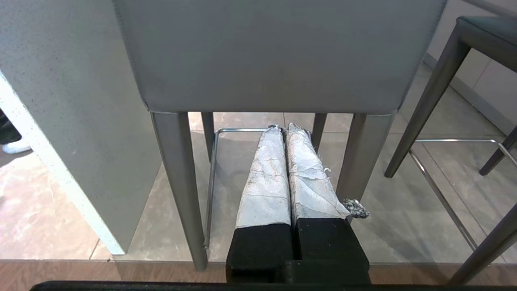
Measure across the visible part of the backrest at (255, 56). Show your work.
True span ≈ 35.8 cm
Opposite edges: (129, 56), (422, 56)
Span in the image = 422 - 129 = 293 px
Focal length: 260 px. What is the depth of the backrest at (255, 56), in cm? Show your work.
Distance = focal length · true span / span in the image = 260 · 35.8 / 293 = 31.8 cm
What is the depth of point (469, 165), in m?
1.04
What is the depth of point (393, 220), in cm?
84.6
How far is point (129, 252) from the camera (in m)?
0.75
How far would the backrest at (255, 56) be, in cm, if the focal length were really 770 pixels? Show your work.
Distance = focal length · true span / span in the image = 770 · 35.8 / 293 = 94.1 cm
